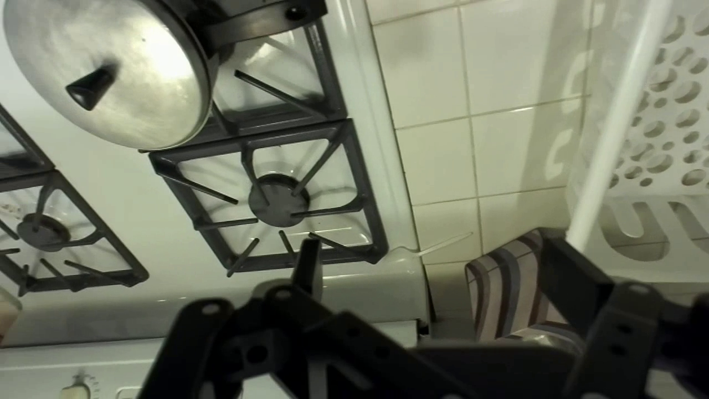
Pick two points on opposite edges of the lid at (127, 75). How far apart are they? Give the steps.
True span ≈ 15.8 cm
Edge pixels: (23, 75), (207, 75)
Span in pixels = 207 − 23 = 184 px
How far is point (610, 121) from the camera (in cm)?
30.4
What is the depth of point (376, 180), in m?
0.506
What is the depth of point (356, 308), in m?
0.660
